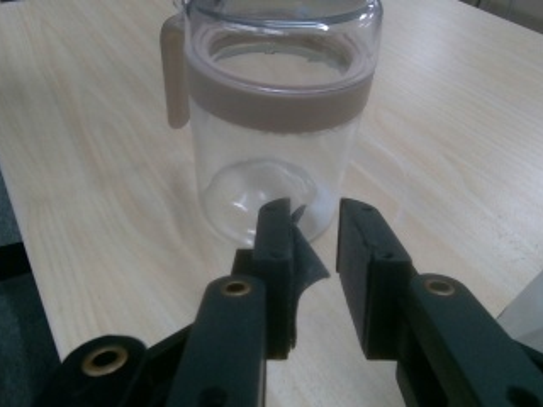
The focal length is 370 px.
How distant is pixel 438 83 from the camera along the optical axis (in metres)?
0.347

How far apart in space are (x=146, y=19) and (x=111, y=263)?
31.4cm

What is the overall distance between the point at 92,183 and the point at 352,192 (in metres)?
0.158

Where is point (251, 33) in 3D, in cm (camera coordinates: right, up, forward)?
(-0.8, 7.3, 15.7)

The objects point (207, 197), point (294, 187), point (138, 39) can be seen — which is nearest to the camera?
point (294, 187)

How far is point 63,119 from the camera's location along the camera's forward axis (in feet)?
0.864

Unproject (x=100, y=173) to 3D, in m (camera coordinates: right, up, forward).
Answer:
(-0.104, 0.018, 0.229)

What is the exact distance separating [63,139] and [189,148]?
3.26 inches

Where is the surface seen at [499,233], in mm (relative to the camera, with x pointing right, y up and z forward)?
(136, -18, 215)

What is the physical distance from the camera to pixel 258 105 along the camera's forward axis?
0.430ft

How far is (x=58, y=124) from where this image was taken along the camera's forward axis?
259mm

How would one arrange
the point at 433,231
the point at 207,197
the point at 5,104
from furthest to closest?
1. the point at 5,104
2. the point at 433,231
3. the point at 207,197

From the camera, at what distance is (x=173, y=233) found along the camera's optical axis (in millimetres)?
200

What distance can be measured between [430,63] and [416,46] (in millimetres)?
40

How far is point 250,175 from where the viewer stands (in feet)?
0.527

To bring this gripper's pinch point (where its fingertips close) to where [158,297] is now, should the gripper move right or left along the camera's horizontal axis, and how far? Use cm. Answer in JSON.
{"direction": "left", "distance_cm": 6.4}

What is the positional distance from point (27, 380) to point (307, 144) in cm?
24.0

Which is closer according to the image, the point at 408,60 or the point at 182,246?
the point at 182,246

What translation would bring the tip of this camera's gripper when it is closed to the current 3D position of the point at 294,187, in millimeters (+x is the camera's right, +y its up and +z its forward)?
(-1, 14, 54)

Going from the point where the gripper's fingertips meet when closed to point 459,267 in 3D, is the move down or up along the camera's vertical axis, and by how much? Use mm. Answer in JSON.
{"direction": "down", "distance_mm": 28}

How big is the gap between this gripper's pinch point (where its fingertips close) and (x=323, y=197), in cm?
7.0

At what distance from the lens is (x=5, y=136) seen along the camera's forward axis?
247 millimetres

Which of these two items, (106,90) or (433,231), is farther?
(106,90)

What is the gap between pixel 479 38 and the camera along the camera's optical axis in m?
0.439

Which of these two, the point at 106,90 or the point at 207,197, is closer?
the point at 207,197

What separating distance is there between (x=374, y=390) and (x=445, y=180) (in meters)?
0.154

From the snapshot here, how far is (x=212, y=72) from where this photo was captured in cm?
13.5
